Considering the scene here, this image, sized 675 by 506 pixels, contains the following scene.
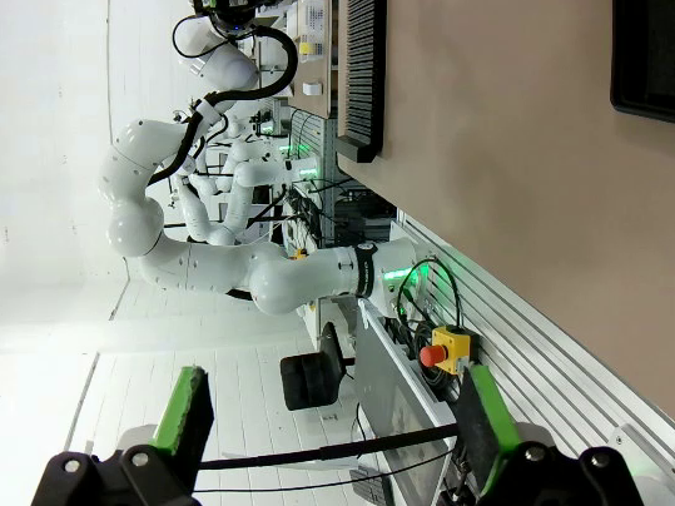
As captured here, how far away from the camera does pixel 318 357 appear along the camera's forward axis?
3168 millimetres

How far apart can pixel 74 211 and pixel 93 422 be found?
282.9 cm

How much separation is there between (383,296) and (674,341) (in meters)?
0.800

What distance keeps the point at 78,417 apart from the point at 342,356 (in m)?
2.200

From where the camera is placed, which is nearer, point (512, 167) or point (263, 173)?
point (512, 167)

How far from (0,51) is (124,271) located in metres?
3.168

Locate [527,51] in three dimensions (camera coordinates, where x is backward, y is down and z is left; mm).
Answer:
(-399, -203, -195)

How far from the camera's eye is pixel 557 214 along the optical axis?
1.288 feet

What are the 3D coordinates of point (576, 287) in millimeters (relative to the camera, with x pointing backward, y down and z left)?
(-372, 32, -219)

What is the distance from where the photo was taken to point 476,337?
0.828 meters

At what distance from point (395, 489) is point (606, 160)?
45.24 inches

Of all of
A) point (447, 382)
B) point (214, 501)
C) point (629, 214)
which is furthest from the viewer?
point (214, 501)

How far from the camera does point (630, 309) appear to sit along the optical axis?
0.306 metres

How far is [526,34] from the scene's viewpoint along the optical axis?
1.296ft

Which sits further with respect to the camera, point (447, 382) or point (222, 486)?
point (222, 486)

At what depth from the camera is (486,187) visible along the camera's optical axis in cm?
51.0

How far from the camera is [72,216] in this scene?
4785 millimetres

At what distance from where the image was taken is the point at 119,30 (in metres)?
4.102

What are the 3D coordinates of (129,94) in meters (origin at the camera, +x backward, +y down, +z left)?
(-4.436, -1.763, 2.305)

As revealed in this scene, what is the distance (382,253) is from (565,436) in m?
0.596

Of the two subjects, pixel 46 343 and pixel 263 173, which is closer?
pixel 263 173

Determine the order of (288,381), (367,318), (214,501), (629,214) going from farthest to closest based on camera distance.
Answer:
(288,381), (214,501), (367,318), (629,214)

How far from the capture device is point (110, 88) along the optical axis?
434.1 cm
